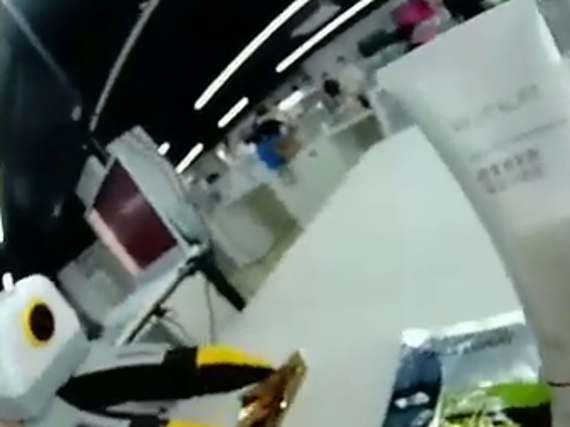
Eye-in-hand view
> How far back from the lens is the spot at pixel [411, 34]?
Around 369.0 cm
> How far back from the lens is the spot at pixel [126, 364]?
Around 18.8 cm
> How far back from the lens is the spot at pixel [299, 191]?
Around 283.0 cm
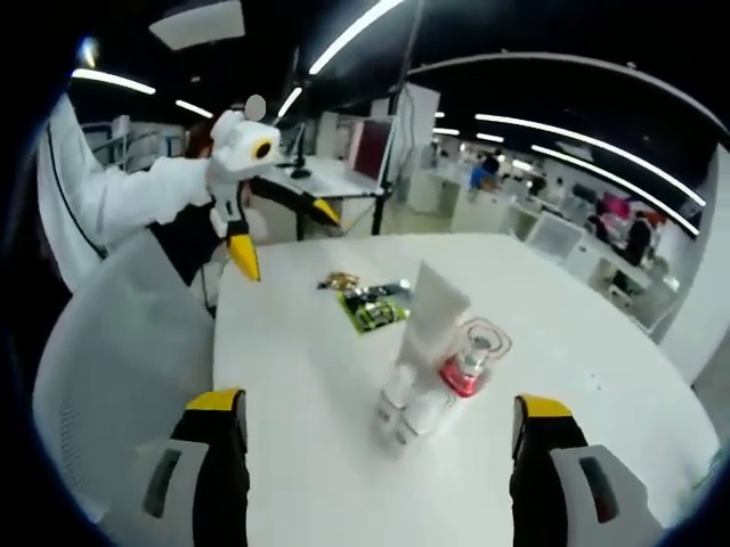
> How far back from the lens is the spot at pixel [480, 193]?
Around 246.7 cm
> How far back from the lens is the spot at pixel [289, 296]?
Around 43.1 cm
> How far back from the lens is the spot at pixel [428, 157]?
Around 364.5 cm
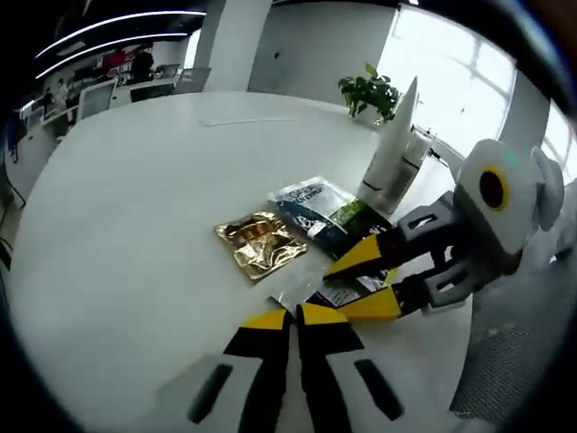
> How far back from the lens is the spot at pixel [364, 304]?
Around 10.9 cm
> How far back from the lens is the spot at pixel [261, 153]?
Around 29.8 cm
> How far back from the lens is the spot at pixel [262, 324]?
Around 7.9 cm
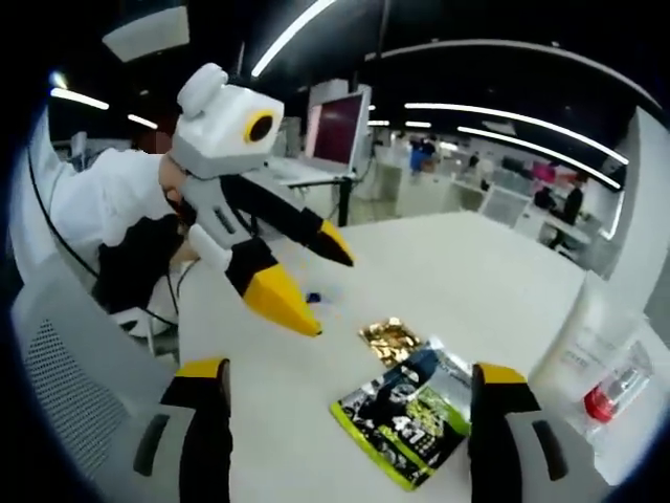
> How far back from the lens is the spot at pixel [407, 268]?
Around 42.6 cm
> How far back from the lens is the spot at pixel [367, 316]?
Around 29.9 cm
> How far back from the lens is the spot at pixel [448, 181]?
Around 215.0 cm
